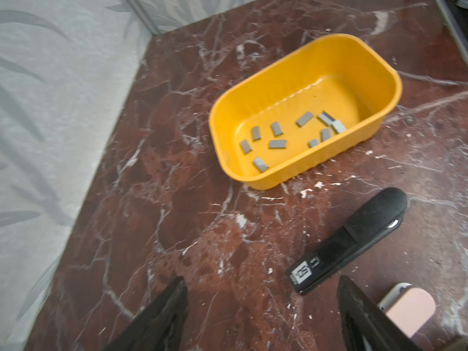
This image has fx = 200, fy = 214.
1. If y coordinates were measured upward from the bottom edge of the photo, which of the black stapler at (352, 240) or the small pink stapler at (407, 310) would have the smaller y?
The small pink stapler.
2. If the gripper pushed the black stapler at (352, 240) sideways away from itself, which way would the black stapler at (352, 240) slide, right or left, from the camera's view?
Right.
